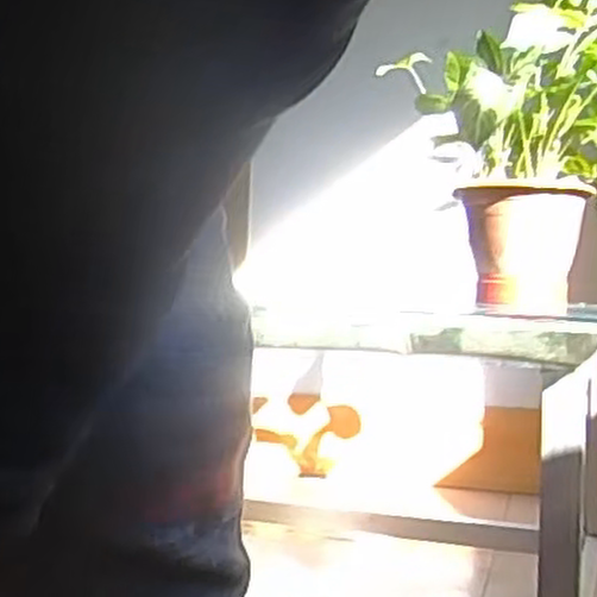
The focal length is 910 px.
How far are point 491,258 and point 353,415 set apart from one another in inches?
38.19

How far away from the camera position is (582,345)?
0.748 m

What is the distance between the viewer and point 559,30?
3.735 feet

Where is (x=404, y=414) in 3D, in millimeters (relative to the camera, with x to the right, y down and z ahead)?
(253, 274, 2134)

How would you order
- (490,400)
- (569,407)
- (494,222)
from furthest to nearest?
(490,400), (494,222), (569,407)

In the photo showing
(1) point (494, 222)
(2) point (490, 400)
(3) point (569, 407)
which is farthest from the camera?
(2) point (490, 400)

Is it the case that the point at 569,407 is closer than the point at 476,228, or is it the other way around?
the point at 569,407

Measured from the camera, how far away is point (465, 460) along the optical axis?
2.074m

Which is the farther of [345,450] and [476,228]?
[345,450]

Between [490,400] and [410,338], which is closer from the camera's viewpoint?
[410,338]

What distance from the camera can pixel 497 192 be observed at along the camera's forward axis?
1211 millimetres

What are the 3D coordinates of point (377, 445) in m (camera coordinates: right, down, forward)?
(0.187, 0.344, 2.126)

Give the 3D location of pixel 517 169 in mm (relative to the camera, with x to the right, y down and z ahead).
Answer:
(297, -175, 1205)

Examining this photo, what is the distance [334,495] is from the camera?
2.090 meters

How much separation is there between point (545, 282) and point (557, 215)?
0.299ft

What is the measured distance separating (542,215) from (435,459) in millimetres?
1022

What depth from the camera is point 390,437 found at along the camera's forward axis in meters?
2.131

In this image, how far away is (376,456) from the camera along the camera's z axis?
212.4 centimetres

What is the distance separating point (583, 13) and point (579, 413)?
0.655 m

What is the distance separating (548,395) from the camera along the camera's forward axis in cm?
75.5

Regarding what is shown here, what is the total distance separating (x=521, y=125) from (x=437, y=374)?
3.430 feet

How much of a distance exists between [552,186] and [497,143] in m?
0.096

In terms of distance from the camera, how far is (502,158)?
4.018ft
